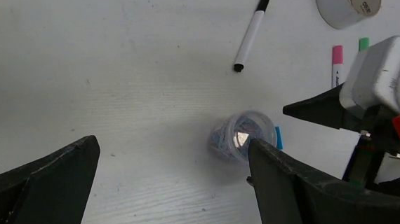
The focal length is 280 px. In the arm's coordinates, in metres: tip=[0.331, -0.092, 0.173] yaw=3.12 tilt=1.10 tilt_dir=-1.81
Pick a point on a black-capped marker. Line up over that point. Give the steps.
Black-capped marker: pixel (252, 33)
Where the gripper would land: (120, 151)
Offset right in the image ≈ 0.161 m
Offset up in the image ≈ 0.155 m
Image right, in the arm's axes = (cos(yaw), sin(yaw)) = (cos(3.12), sin(3.12)) = (-1.000, 0.022)
Image up, in the arm's axes = (-sin(yaw), cos(yaw)) = (-0.022, -1.000)
Move = offset right × image right + offset up × image up = 0.161 × (-1.000, 0.022) + 0.155 × (-0.022, -1.000) = (-0.164, -0.151) m
New position = tip + move = (0.331, -0.092) + (-0.164, -0.151) = (0.167, -0.243) m
Distance to move = √((-0.164)² + (-0.151)²) = 0.223 m
Lined up before the move (within 0.02 m)? 0.223 ≥ 0.02, so no
